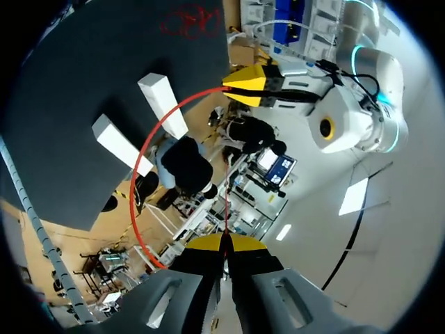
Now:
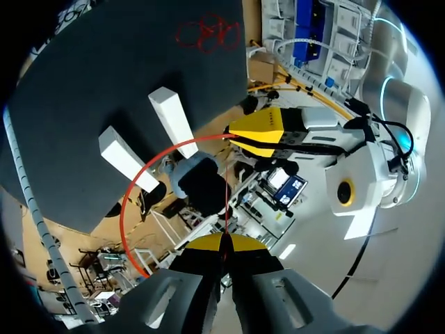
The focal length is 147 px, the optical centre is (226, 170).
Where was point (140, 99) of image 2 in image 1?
[130, 86]
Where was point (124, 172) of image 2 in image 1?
[119, 158]
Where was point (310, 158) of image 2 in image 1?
[292, 107]
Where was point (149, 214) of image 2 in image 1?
[144, 208]
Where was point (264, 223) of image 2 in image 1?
[257, 206]
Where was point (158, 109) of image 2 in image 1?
[149, 93]
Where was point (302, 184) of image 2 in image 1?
[291, 162]
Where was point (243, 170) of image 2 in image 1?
[232, 154]
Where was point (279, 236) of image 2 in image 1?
[273, 218]
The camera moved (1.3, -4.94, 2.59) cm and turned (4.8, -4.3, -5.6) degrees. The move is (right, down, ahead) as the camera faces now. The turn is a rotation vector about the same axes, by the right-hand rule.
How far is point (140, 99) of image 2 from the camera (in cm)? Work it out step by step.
In image 1: (130, 86)
Lens distortion: too large to triangulate
Estimated depth ~ 37.9 cm
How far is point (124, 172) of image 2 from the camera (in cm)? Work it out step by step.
In image 1: (119, 158)
Lens distortion: too large to triangulate
Estimated depth ~ 38.4 cm
